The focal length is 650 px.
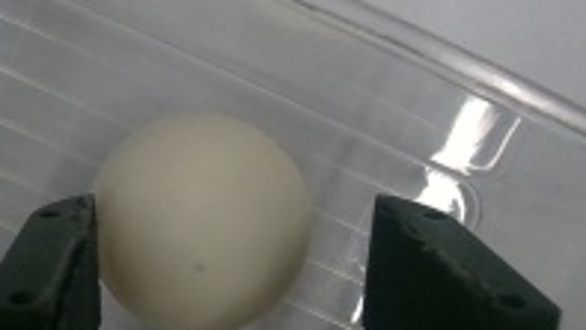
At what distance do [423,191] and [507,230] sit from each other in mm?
20

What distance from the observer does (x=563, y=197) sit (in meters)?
0.151

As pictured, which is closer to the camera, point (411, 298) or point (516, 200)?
point (411, 298)

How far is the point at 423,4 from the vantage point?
14.2 centimetres

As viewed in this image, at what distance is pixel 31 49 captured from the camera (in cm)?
13.1

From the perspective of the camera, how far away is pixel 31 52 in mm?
131

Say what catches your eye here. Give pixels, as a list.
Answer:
- white ball (203, 218)

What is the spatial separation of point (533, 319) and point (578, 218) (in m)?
0.085

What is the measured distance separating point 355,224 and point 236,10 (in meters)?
0.052

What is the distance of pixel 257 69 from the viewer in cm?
13.8

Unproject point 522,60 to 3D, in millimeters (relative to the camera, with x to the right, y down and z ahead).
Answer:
(47, -21, 146)

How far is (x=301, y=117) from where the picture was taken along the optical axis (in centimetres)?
14.1

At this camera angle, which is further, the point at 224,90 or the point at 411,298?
the point at 224,90

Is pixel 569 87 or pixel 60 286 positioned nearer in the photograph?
pixel 60 286

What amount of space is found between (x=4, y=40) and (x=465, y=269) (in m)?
0.102

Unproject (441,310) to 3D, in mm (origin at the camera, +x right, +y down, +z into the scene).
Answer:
(18, 19, 85)

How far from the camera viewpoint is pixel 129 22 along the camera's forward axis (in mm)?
133

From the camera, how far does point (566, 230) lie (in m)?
0.152
